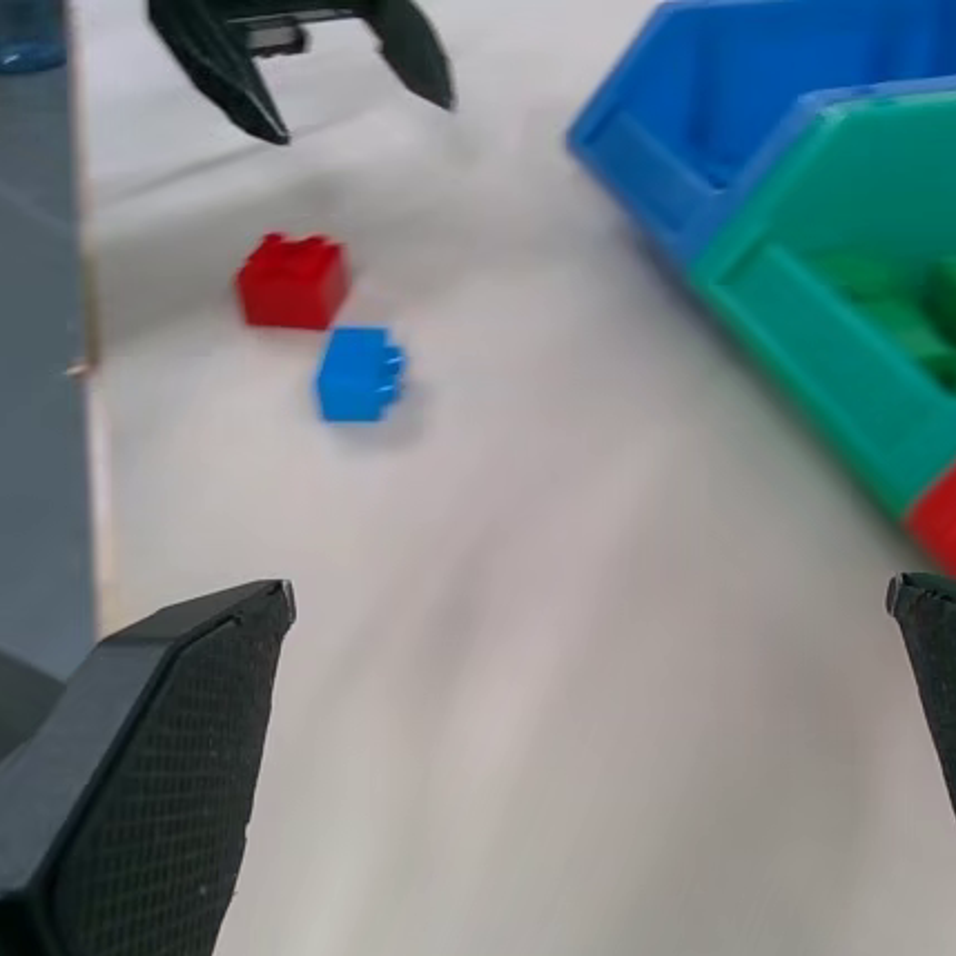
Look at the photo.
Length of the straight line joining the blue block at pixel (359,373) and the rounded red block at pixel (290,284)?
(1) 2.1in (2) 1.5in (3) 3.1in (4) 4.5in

1

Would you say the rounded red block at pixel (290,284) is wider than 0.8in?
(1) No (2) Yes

2

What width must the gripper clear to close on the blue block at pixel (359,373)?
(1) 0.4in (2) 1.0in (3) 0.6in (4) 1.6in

2

